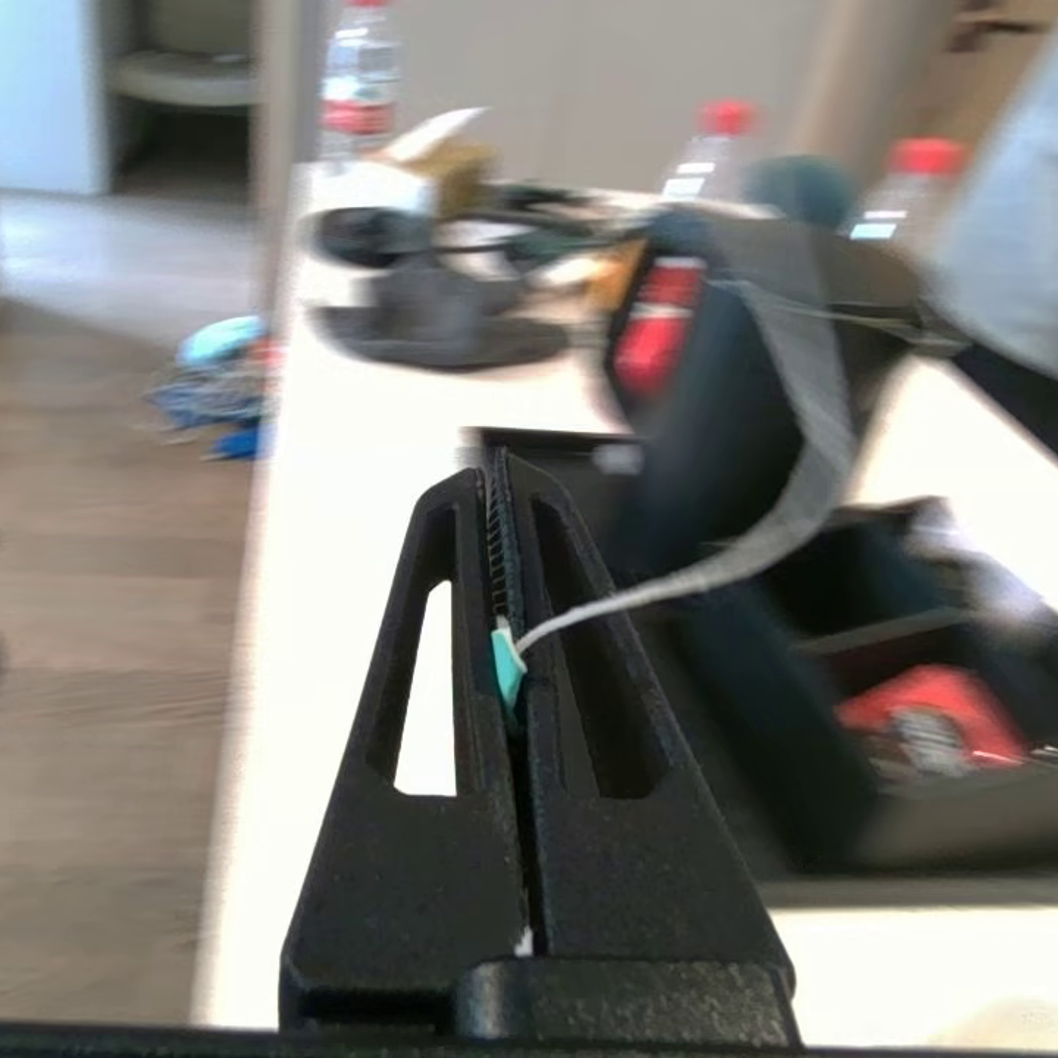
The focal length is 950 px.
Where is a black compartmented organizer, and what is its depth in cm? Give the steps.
Location: (779, 644)
Opposite edges: (830, 528), (1009, 902)
Size in the image = sqrt((1009 - 830)^2 + (902 - 528)^2) = 415 px
Real size ≈ 18.7 cm
Depth = focal length * real size / size in the image = 950 * 18.7 / 415 = 42.8 cm
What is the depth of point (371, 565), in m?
0.553
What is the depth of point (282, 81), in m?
2.215
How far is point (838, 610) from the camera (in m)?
0.498
